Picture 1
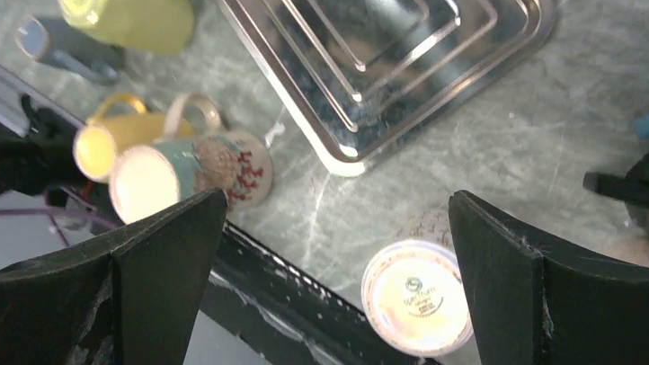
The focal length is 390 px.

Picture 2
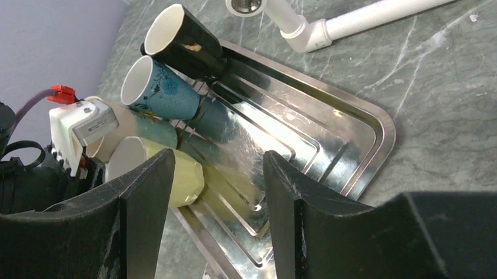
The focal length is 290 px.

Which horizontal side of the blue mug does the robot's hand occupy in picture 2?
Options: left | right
right
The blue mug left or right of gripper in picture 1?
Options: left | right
left
